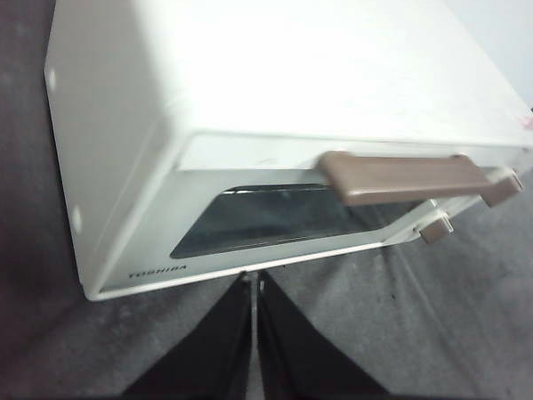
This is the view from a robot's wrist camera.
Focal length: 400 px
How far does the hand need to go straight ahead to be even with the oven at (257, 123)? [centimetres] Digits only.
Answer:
4.2
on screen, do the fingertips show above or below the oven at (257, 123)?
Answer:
Below
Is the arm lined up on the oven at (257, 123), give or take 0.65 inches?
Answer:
No
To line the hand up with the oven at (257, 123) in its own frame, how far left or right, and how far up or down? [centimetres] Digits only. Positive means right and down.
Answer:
0.1, -4.0
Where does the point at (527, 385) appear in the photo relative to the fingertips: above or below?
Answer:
Below
